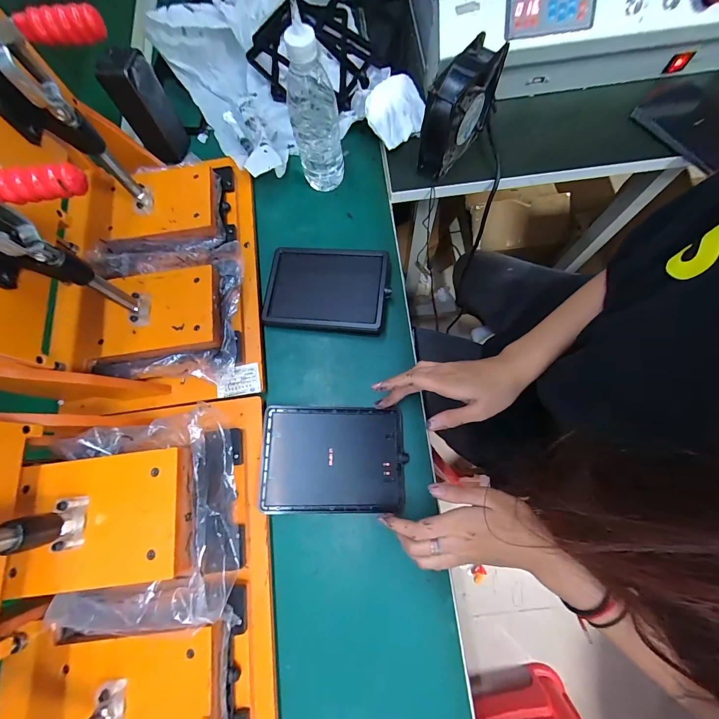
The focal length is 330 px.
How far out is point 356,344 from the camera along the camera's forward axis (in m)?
0.439

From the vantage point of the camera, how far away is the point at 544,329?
1.224ft

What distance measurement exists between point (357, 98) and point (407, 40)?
20.6 cm

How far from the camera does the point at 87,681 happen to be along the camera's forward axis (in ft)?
0.960

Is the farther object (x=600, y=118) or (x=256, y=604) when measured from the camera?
(x=600, y=118)

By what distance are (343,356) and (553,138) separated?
545mm

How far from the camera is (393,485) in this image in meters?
0.380

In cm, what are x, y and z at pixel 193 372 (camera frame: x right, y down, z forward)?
(-19.1, 1.4, 37.5)

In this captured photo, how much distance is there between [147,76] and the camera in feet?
1.444

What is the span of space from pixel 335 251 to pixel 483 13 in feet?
1.173

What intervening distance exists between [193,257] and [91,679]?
16.91 inches

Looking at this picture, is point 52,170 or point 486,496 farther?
point 486,496

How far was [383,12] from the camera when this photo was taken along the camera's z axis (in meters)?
0.596

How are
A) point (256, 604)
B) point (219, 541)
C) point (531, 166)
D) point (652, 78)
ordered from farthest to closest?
point (531, 166)
point (652, 78)
point (256, 604)
point (219, 541)

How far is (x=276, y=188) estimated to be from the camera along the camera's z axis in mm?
487

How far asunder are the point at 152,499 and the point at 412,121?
587 mm

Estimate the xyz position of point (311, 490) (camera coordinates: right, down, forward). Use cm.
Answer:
(-5.5, 14.9, 37.1)

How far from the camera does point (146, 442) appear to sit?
32.9 centimetres

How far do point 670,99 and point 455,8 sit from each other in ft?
1.264

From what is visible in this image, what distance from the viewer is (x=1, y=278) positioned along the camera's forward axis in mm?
265

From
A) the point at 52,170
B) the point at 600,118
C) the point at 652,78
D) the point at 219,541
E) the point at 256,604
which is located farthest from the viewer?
the point at 600,118

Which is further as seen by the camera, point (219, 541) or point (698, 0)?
point (698, 0)

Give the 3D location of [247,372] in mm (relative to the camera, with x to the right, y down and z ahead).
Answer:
(-142, 16, 413)
